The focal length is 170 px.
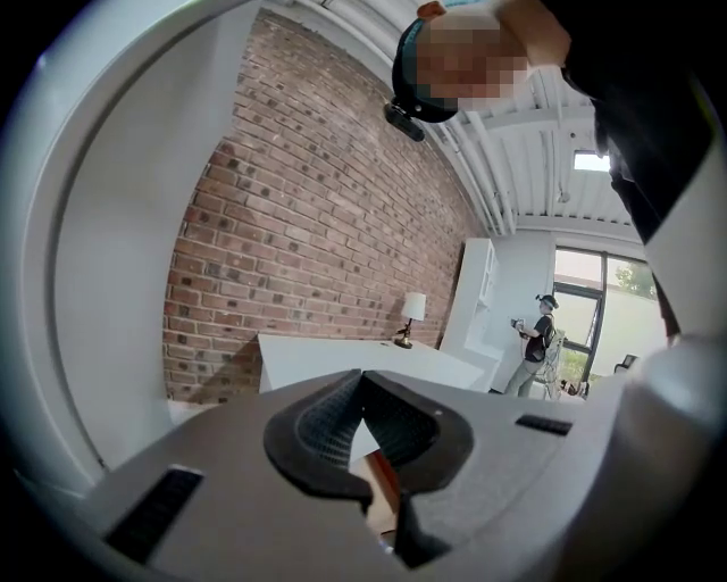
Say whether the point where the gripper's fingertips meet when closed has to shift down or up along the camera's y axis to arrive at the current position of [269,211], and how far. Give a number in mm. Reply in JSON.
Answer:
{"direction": "up", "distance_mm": 361}

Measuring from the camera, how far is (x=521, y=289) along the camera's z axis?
7.369 feet

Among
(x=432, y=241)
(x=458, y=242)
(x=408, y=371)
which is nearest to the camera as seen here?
(x=408, y=371)

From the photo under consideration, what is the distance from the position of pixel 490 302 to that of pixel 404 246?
183.8 cm

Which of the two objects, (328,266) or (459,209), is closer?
(328,266)

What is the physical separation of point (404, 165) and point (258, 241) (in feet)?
3.546

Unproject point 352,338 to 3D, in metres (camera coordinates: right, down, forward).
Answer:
(-0.070, 0.310, 1.017)

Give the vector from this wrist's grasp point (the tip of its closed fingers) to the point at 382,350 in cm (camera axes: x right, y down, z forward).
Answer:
(9.8, 31.7, 85.4)

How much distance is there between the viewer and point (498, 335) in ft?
7.818

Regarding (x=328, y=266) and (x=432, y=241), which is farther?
(x=432, y=241)

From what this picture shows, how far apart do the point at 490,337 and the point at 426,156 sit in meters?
2.840

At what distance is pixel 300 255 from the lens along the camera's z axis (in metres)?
0.734

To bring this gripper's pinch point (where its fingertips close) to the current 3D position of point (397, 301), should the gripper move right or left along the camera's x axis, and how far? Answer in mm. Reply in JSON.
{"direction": "right", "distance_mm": 232}

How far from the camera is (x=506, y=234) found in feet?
7.921

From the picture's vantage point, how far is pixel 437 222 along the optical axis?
4.713ft

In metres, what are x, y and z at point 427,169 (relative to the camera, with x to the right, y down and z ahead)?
(0.535, -0.993, 1.229)

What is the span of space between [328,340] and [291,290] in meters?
0.340

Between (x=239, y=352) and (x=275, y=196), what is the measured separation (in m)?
0.685

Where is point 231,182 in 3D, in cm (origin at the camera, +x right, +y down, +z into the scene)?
(-50.5, -40.0, 49.2)

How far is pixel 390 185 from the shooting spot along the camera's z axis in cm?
99.7

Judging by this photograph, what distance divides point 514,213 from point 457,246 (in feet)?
5.785

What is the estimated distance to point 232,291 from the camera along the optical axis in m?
0.576

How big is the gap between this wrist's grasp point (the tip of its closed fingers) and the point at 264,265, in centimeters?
69.2

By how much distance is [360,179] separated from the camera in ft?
2.793

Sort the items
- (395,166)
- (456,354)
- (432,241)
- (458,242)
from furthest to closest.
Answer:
(458,242), (456,354), (432,241), (395,166)

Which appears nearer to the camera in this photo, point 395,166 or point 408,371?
point 408,371

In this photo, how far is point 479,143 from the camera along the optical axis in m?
1.137
